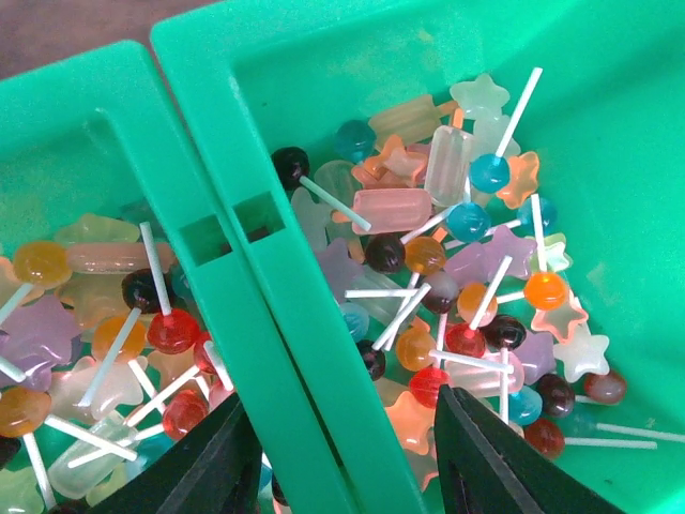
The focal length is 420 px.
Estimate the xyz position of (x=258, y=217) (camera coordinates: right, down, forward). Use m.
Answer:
(-0.016, -0.008, 0.075)

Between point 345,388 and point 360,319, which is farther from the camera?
point 360,319

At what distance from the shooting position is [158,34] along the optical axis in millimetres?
71

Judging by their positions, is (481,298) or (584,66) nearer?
(584,66)

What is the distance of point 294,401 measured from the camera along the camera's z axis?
0.073 metres

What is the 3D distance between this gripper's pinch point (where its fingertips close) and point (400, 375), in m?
0.053

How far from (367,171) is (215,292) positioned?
0.271 ft

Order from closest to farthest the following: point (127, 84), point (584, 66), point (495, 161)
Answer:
1. point (127, 84)
2. point (584, 66)
3. point (495, 161)

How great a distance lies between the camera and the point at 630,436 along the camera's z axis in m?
0.147

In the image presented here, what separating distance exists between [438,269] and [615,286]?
0.063 m

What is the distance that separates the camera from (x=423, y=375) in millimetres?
143

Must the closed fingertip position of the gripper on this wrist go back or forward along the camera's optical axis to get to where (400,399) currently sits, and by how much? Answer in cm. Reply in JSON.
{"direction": "forward", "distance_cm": 4.8}

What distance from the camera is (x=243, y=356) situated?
0.236ft

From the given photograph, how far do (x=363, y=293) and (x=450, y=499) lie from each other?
6.8cm

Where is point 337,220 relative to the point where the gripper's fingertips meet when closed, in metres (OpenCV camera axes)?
(-0.004, -0.048, 0.043)

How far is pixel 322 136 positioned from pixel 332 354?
0.087 meters

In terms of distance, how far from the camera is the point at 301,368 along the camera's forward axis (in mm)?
73

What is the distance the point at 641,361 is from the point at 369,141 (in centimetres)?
12.5

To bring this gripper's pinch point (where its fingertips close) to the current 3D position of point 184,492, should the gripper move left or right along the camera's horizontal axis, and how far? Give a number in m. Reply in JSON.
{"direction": "left", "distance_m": 0.022}

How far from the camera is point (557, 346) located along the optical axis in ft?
0.520

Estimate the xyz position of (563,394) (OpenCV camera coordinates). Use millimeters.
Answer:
(79, 49, 152)

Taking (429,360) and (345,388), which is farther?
(429,360)

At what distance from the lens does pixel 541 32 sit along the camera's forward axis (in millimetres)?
126

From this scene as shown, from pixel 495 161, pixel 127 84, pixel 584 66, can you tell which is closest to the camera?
pixel 127 84

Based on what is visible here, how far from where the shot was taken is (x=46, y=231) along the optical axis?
0.118m

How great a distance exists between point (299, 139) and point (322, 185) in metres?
0.016

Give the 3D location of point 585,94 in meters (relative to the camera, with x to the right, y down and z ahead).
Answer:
(0.072, -0.050, 0.125)
